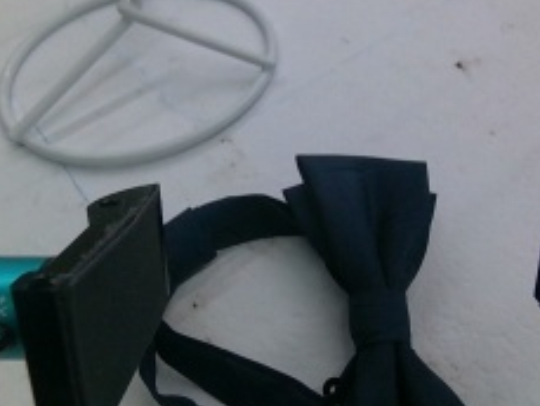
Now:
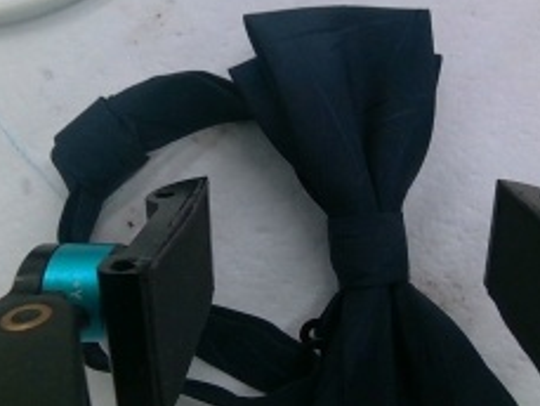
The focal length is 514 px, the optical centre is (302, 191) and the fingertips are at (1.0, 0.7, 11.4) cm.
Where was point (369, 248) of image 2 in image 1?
[379, 314]
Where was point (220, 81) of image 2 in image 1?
[276, 202]
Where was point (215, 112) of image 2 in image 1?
[271, 225]
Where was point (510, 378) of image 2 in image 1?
out of view
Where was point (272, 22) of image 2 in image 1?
[315, 160]
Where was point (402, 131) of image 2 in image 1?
[406, 237]
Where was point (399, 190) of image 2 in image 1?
[404, 276]
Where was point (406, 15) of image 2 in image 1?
[409, 165]
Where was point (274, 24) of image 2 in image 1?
[317, 162]
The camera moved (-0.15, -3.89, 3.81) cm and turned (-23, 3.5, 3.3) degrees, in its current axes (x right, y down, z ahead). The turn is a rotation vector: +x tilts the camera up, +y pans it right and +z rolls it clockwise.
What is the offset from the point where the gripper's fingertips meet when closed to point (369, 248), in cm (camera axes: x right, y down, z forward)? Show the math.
In image 1: (379, 314)
Lens distortion: small
Without the rotation = (379, 314) rotated by (23, -3.5, -3.3) degrees = (347, 101)
Parallax in y = 101 − 248 = -147 px
Pixels from centre = 101 − 191 = -90 px
Depth = (focal length × move down − pixels from centre × move ahead) / parallax = (514 × (-3.89) − (-90) × 3.81) / (-147) = (-1999.46 − (-342.9)) / (-147) = -1656.56 / (-147) = 11.3 cm
Right of the camera = (x − centre x) × depth / focal length = (369 − 302) × 11.3 / 514 = 1.5 cm
Down from the camera = (y − centre y) × depth / focal length = (248 − 191) × 11.3 / 514 = 1.3 cm
Offset = (right, down, depth) − fingertips = (1.5, 1.3, 11.3) − (1.0, 0.7, 11.4) = (0.5, 0.6, -0.1) cm
Is that point where the fingertips would close? yes
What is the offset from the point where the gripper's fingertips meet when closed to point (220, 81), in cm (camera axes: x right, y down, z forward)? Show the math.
In image 1: (276, 202)
Lens distortion: small
Without the rotation = (276, 202) rotated by (23, -3.5, -3.3) degrees = (235, -12)
Parallax in y = -12 − 81 = -93 px
Pixels from centre = -12 − 191 = -203 px
Depth = (focal length × move down − pixels from centre × move ahead) / parallax = (514 × (-3.89) − (-203) × 3.81) / (-93) = (-1999.46 − (-773.43)) / (-93) = -1226.03 / (-93) = 13.2 cm
Right of the camera = (x − centre x) × depth / focal length = (220 − 302) × 13.2 / 514 = -2.1 cm
Down from the camera = (y − centre y) × depth / focal length = (81 − 191) × 13.2 / 514 = -2.8 cm
Offset = (right, down, depth) − fingertips = (-2.1, -2.8, 13.2) − (1.0, 0.7, 11.4) = (-3.1, -3.5, 1.8) cm
Is that point where the fingertips would close? no
